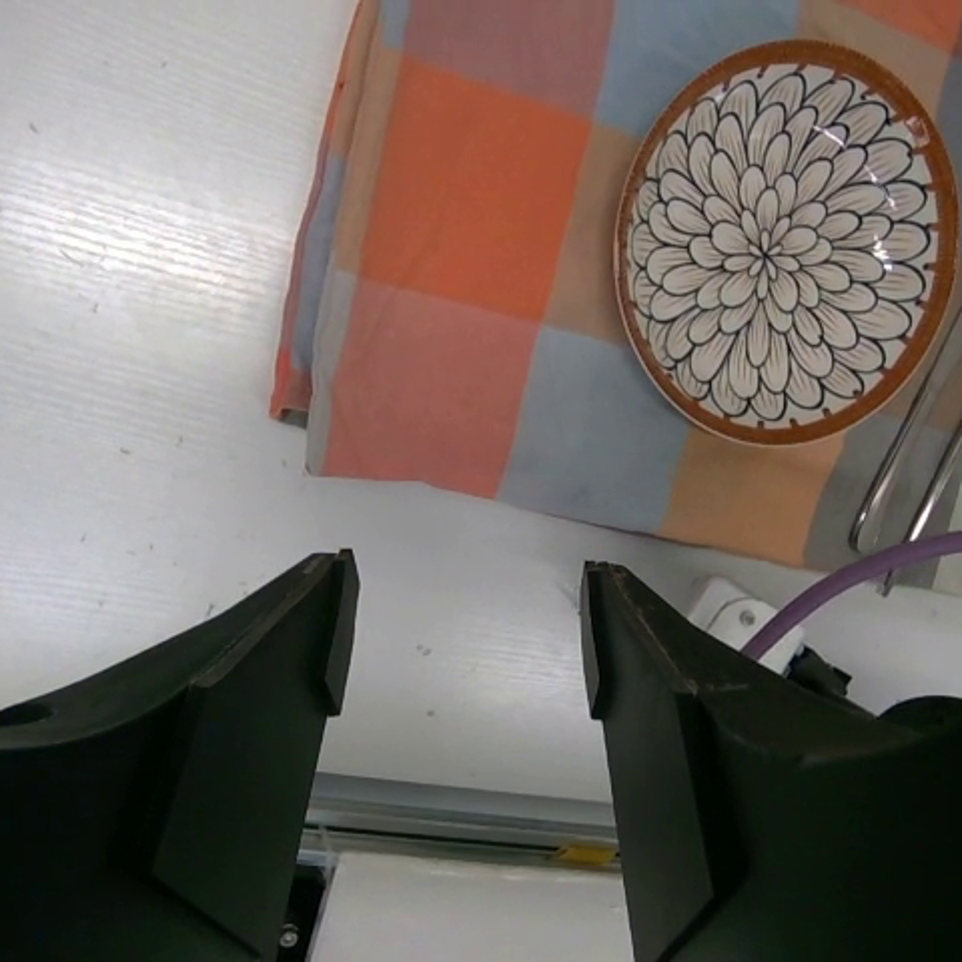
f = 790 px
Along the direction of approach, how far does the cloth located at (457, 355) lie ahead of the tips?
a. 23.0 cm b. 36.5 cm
a
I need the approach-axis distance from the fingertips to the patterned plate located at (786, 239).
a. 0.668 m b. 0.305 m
b
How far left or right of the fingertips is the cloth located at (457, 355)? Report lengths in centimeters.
1.5 cm left.
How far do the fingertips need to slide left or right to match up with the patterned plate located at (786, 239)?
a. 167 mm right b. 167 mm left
a
